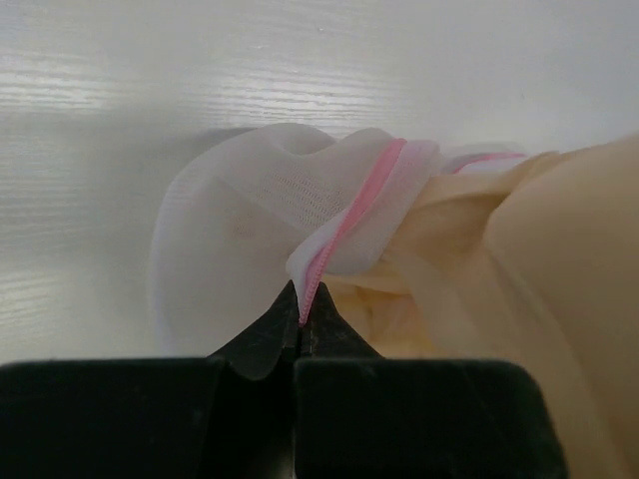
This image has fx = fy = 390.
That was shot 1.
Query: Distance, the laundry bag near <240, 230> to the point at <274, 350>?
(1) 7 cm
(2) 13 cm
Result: 2
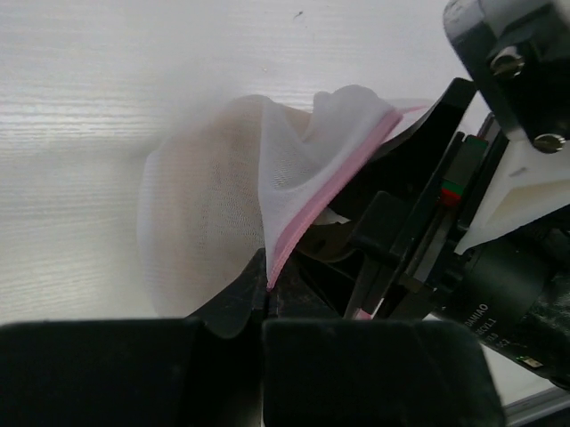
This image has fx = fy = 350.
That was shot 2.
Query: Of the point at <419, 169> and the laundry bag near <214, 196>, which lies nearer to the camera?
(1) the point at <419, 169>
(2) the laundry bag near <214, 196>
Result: 1
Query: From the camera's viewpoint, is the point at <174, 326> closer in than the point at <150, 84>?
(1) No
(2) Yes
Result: 2
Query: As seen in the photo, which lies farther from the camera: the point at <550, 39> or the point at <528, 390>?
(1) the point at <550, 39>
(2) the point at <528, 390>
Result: 2
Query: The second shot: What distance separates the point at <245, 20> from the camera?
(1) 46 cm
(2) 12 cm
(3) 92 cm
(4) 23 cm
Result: 4
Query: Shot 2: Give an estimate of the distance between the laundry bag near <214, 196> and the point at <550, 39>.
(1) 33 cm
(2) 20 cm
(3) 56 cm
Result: 2
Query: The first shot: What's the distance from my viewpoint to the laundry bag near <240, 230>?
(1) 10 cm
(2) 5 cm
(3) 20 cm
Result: 3
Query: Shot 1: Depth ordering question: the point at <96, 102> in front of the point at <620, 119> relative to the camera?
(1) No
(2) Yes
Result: 2
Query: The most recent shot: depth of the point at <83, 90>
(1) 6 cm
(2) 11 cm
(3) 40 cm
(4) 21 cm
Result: 4
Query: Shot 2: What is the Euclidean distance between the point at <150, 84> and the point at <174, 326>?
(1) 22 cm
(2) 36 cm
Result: 1
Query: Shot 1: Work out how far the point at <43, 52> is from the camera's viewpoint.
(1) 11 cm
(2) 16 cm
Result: 2
